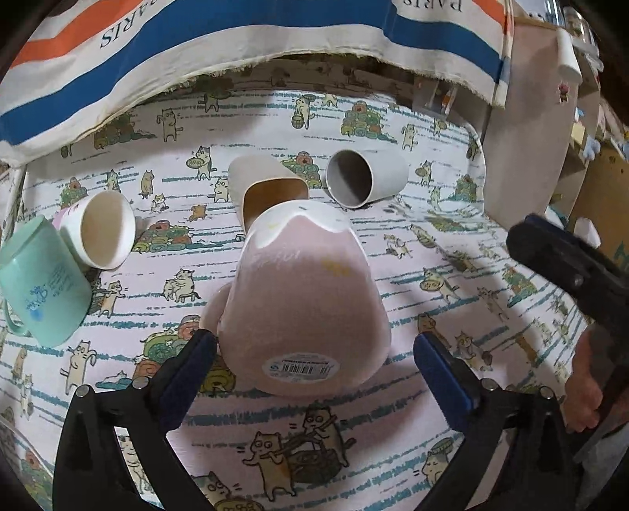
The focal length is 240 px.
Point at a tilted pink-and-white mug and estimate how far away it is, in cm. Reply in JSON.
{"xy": [303, 299], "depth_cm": 9.4}
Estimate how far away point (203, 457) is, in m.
0.089
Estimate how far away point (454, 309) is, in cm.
19.3
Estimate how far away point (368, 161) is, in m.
0.272
